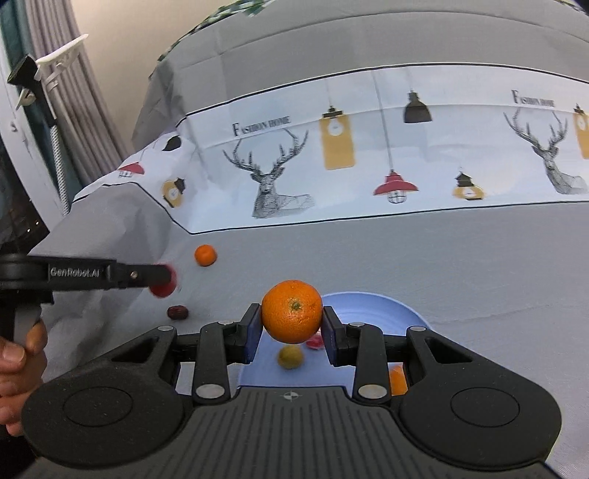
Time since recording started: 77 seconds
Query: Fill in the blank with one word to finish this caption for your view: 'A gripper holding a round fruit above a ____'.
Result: Plate
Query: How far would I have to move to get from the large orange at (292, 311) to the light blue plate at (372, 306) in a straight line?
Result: 18.6 cm
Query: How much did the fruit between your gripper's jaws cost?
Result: I can't tell what the fruit cost from a photo.
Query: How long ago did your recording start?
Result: The recording started 77 seconds ago.
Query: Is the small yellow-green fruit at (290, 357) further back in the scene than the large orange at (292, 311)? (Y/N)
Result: Y
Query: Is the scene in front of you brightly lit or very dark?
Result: Brightly lit
